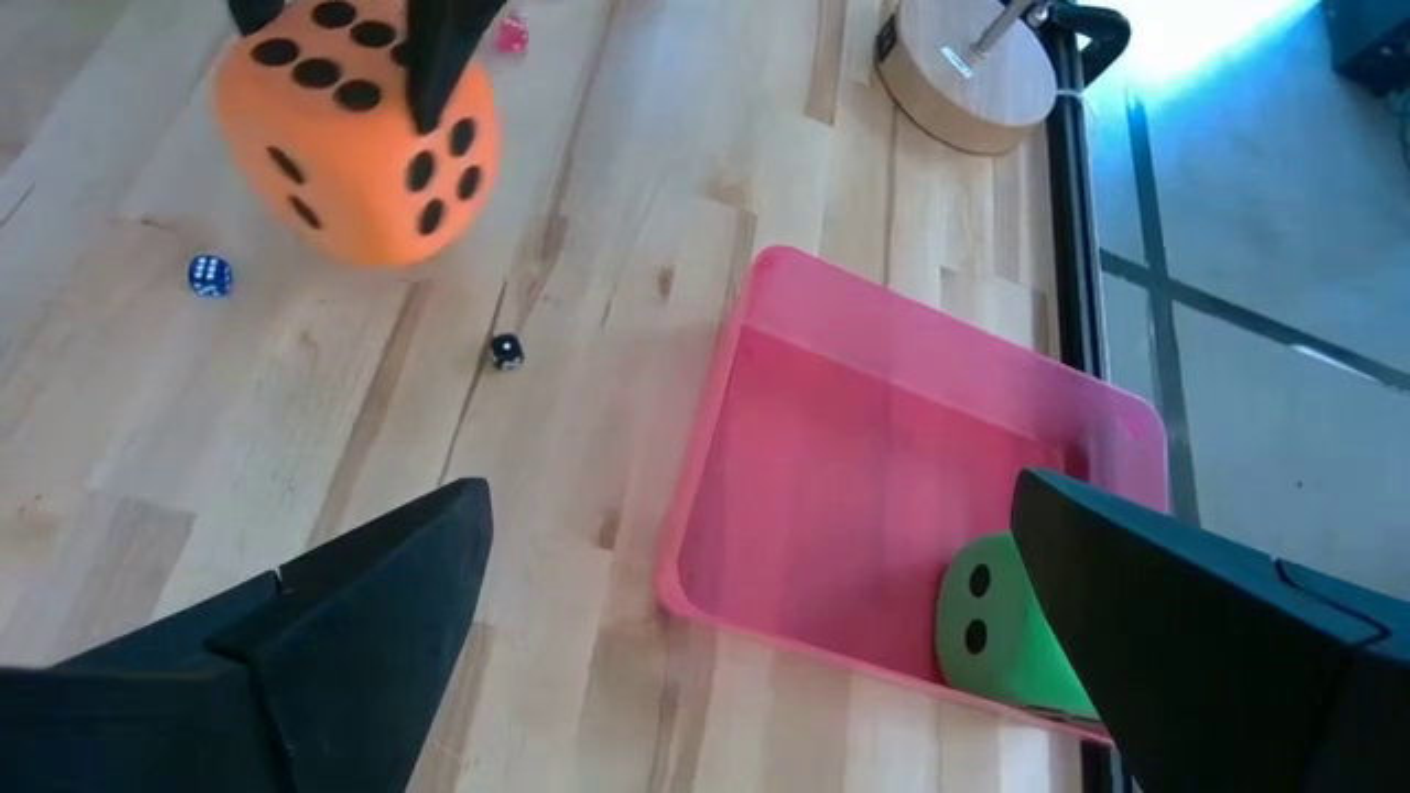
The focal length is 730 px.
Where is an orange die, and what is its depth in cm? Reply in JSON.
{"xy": [355, 106], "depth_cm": 25.7}
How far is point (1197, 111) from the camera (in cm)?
231.5
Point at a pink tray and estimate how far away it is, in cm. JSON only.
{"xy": [877, 415], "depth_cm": 42.6}
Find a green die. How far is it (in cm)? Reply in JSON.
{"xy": [1001, 653], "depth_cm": 33.0}
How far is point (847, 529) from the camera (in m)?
0.392
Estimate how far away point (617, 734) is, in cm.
32.0
